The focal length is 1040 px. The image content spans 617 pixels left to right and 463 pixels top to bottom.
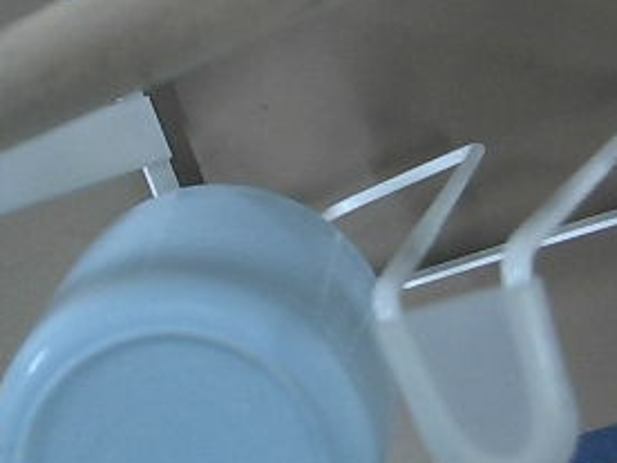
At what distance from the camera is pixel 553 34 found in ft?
0.873

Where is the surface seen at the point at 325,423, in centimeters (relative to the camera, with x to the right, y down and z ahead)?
(0.2, 2.7, 14.7)

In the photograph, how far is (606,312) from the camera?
0.905 ft

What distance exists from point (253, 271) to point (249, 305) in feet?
0.036

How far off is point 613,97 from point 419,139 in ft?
0.162

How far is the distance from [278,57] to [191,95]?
0.097 ft

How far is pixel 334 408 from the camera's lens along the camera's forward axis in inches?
5.82

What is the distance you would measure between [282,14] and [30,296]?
0.821ft

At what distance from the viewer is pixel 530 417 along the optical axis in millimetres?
128

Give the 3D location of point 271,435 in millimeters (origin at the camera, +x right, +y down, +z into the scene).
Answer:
(-5, 29, 147)

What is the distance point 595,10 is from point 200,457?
0.167m

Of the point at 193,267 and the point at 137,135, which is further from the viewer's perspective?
the point at 137,135

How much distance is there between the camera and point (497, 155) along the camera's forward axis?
0.277 meters

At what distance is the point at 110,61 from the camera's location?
0.114 metres

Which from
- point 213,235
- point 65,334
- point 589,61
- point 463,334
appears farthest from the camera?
point 589,61

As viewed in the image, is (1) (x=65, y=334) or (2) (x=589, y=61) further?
(2) (x=589, y=61)

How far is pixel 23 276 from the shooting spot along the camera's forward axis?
337 mm

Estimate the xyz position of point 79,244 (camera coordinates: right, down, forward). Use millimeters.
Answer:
(-73, 4, 327)

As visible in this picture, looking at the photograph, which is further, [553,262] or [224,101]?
[224,101]

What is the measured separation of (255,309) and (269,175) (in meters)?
0.152

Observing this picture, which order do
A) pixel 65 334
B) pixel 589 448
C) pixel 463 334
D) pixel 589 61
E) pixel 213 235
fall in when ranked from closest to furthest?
pixel 463 334 < pixel 65 334 < pixel 213 235 < pixel 589 61 < pixel 589 448

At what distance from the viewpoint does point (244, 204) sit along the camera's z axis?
0.195 metres

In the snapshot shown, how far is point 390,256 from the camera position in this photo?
0.958 ft
